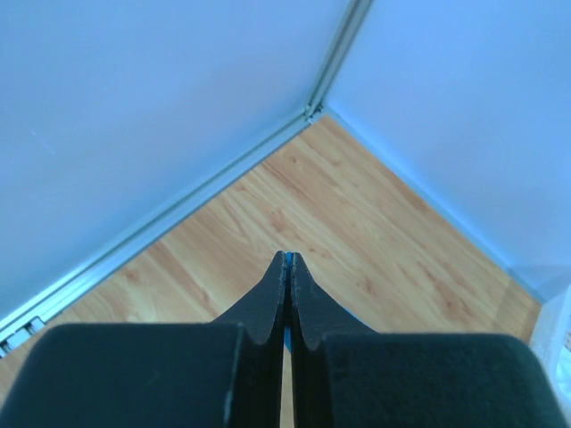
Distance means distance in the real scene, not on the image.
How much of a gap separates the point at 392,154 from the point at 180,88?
0.47 metres

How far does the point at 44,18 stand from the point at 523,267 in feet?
2.68

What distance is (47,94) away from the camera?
281mm

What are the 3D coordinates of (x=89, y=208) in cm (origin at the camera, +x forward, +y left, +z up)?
(43.6, 25.5, 1.1)

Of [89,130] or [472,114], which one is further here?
[472,114]

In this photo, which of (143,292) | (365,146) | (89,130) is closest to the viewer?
(89,130)

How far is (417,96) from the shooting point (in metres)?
0.62

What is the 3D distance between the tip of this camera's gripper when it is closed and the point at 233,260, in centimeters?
40.6

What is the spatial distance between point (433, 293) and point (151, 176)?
1.669 feet

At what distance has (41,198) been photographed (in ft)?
1.18

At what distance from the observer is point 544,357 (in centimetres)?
52.6

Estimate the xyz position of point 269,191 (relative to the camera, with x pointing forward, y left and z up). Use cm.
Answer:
(61.6, 3.8, 4.5)

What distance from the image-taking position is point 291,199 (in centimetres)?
62.2

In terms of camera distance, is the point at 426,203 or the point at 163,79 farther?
the point at 426,203

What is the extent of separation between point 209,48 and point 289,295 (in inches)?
14.74

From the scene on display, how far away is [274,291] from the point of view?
0.10 m

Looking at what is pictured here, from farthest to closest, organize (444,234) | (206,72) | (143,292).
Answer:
1. (444,234)
2. (143,292)
3. (206,72)

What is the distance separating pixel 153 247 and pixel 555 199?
65.1cm

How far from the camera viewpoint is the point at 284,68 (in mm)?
566

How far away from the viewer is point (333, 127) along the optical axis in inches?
28.79

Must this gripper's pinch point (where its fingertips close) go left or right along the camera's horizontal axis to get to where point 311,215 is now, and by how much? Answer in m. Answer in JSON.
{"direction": "right", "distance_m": 0.037}

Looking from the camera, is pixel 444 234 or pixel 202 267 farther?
pixel 444 234

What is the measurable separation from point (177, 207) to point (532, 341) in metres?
0.66

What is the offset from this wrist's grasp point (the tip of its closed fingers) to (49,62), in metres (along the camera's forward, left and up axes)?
(0.115, 0.185, 0.139)

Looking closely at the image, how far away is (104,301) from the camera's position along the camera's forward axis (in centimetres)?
46.5

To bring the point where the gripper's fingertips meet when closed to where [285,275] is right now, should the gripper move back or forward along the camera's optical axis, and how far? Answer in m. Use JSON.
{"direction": "back", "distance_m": 0.032}

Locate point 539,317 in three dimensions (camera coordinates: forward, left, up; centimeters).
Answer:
(64.0, -46.1, -18.9)
